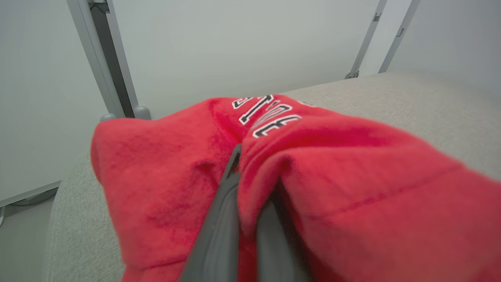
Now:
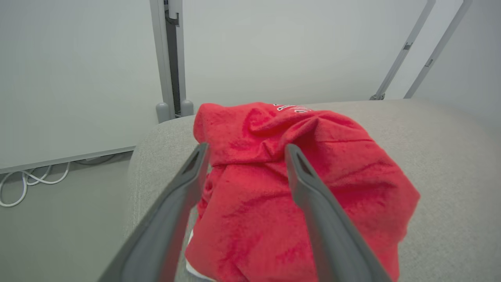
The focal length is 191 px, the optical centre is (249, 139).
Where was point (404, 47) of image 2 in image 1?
[374, 19]
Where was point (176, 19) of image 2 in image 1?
[104, 3]
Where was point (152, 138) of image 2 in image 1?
[77, 171]
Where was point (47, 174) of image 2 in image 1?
out of view
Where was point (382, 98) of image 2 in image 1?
[356, 75]
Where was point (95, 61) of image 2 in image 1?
[0, 73]
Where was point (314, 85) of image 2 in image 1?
[288, 69]
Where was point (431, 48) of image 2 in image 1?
[401, 17]
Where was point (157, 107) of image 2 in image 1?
[102, 120]
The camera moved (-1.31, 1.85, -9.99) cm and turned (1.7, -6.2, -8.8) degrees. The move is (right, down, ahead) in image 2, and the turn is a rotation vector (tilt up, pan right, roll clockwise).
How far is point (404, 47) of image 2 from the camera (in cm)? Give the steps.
In image 1: (374, 19)
Lens distortion: too large to triangulate
Depth: about 90.5 cm
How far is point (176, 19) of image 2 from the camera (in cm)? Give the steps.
In image 1: (104, 3)
Lens distortion: too large to triangulate
Depth: about 50.0 cm
